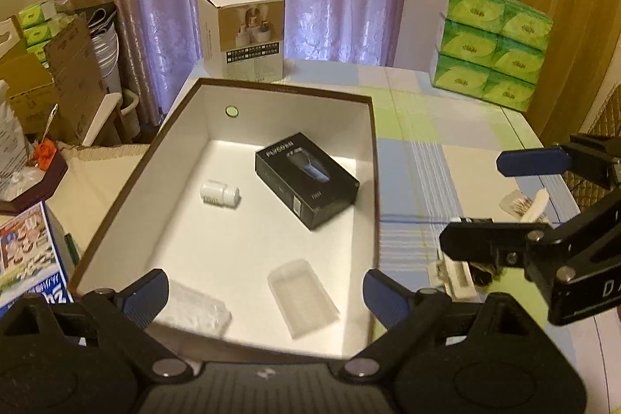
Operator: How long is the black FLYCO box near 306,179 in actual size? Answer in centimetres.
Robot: 12.4 cm
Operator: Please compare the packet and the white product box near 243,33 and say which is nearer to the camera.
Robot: The packet
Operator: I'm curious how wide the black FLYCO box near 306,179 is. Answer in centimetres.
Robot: 8.2 cm
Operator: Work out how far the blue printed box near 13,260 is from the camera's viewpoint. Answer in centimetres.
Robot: 40.9 cm
